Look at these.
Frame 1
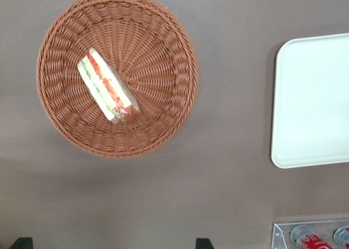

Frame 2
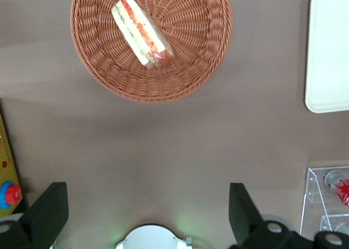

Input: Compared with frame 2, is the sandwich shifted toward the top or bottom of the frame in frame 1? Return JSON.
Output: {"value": "bottom"}
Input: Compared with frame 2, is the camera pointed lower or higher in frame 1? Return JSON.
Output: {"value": "higher"}
